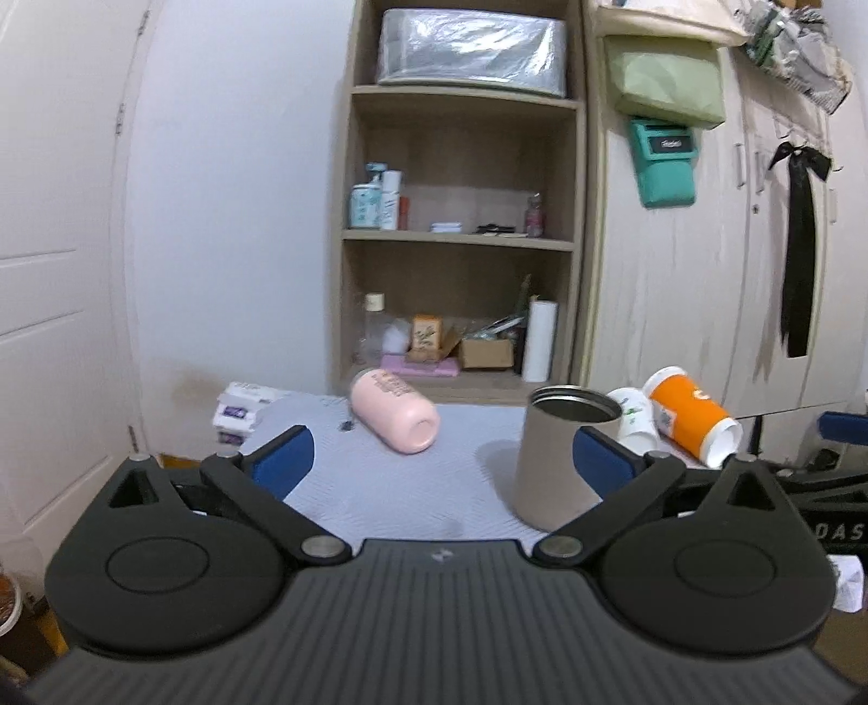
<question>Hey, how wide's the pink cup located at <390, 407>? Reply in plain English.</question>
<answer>Somewhere near 0.060 metres.</answer>
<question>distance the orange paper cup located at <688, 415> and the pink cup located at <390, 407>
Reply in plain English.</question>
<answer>It's about 0.339 metres.</answer>
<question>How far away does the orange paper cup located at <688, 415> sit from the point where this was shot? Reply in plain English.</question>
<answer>Depth: 0.400 metres.</answer>
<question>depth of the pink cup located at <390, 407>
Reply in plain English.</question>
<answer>I'd estimate 0.394 metres.</answer>
